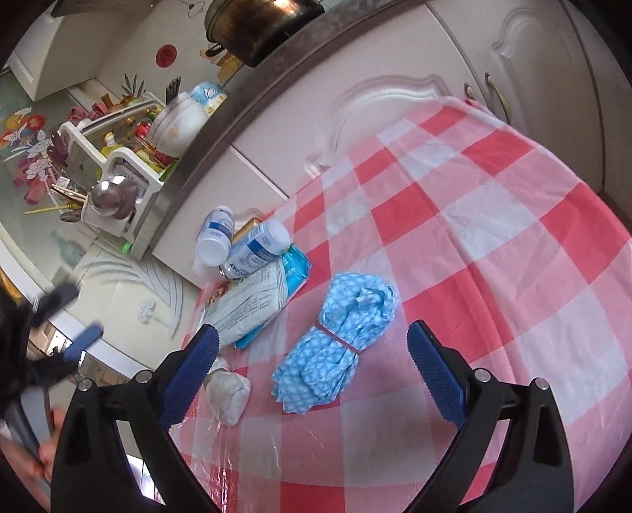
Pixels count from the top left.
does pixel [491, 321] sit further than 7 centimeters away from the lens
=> Yes
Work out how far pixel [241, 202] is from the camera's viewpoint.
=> 44.6 centimeters, roughly.
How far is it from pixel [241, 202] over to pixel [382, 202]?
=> About 30.4 centimeters, straight-line.
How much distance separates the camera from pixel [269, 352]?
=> Looks like 21.3 centimeters.
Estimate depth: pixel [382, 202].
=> I'd say 22.8 centimeters.
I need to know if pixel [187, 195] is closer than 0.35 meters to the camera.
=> No
